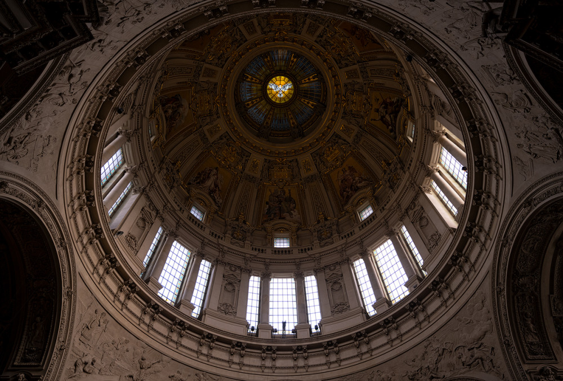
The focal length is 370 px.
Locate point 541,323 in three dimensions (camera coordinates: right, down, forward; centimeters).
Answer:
(1029, 527, 1482)

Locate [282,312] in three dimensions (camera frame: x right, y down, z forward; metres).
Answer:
(0.09, 7.89, 24.23)

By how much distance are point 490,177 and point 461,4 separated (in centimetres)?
786

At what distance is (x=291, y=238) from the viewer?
31.4 metres

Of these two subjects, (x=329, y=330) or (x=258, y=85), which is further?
(x=258, y=85)

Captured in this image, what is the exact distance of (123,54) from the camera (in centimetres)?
1338

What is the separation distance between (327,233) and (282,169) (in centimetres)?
889

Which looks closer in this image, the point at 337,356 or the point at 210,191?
the point at 337,356

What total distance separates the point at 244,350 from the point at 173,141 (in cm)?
1745

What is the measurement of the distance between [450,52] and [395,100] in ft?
54.4

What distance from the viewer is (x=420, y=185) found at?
24578 millimetres

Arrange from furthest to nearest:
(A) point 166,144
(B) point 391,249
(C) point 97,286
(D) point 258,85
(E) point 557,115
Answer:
(D) point 258,85, (A) point 166,144, (B) point 391,249, (C) point 97,286, (E) point 557,115

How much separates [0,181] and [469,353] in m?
18.5

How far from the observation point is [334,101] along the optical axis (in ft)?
113

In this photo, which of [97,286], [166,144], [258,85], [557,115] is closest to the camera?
[557,115]

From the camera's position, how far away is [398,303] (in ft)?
65.2

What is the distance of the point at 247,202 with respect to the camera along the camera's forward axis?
34.1 m

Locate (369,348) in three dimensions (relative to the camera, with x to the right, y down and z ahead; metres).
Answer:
(4.57, 8.20, 19.42)

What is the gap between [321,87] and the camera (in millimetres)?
35875

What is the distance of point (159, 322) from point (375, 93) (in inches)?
932

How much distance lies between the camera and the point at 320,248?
28.8 metres

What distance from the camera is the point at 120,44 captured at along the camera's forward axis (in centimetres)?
1288

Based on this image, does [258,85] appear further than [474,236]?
Yes
